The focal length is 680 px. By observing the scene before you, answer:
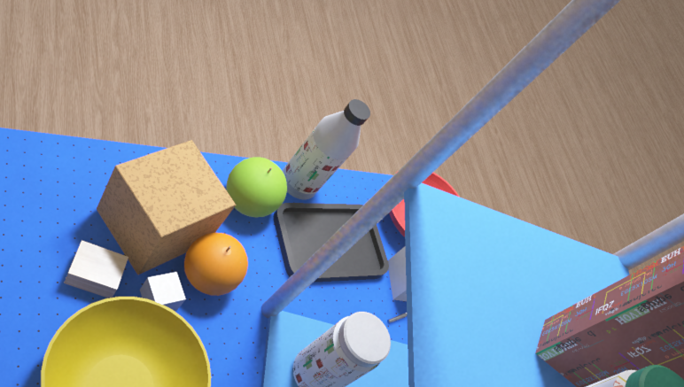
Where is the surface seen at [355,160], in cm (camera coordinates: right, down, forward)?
(4.0, -9.5, 197.3)

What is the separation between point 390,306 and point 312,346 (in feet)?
0.618

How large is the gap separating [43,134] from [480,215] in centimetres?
51.2

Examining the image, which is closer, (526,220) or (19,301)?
(19,301)

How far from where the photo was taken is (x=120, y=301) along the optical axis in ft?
2.242

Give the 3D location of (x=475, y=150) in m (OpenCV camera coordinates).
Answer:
(0.447, -0.145, 2.280)

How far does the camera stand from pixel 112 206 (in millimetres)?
738

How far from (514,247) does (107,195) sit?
433 mm

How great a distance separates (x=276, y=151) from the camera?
1841 mm

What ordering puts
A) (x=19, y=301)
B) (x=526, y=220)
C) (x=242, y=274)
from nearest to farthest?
(x=19, y=301), (x=242, y=274), (x=526, y=220)

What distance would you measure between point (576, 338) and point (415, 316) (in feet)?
0.420

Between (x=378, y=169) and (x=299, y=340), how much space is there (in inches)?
48.56

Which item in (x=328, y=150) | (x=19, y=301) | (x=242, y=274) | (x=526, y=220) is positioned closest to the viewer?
(x=19, y=301)

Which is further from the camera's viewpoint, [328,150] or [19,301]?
[328,150]

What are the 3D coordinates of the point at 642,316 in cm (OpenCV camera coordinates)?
(21.5, 8.8, 48.7)

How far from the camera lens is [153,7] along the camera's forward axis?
6.218ft

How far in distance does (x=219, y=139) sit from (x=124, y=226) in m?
1.049

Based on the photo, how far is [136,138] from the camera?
1.640 m

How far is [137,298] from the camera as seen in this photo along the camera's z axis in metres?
0.691

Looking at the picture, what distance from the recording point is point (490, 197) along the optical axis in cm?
219.0

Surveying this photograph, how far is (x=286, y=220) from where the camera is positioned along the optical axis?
0.892 meters

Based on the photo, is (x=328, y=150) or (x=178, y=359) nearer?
(x=178, y=359)

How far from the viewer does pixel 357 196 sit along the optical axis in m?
0.983
